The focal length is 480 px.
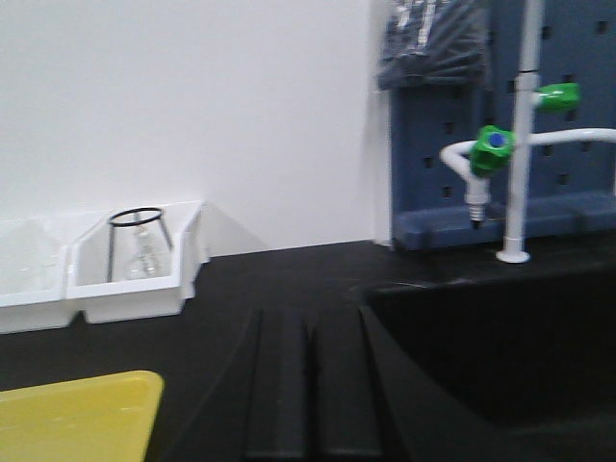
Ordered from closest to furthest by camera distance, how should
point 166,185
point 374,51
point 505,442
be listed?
point 505,442 < point 374,51 < point 166,185

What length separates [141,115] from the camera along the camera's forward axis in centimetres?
80.6

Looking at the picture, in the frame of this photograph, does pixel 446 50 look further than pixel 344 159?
No

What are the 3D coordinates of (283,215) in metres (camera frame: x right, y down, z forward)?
(-0.039, -0.005, 0.880)

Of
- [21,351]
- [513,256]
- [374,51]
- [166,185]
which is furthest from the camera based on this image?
[166,185]

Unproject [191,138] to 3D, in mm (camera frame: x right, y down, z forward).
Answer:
(-197, -138, 824)

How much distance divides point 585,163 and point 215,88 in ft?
2.165

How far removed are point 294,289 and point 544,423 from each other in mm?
429

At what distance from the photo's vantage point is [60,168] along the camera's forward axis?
0.829 m

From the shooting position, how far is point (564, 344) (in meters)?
0.735

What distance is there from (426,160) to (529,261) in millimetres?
239

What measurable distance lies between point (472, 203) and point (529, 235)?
0.248m

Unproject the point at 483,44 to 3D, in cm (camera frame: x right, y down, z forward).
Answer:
(27.0, -26.1, 71.6)

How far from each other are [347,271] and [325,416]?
64.5cm

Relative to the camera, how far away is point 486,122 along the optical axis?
32.05 inches

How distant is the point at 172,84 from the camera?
0.793m

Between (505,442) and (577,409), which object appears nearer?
(505,442)

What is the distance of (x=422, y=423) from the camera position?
0.069 meters

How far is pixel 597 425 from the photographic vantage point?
0.687m

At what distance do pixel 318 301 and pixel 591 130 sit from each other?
0.483 metres

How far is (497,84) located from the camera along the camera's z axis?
2.601 feet

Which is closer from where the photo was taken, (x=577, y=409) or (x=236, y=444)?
(x=236, y=444)

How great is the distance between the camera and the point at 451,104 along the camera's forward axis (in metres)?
0.800
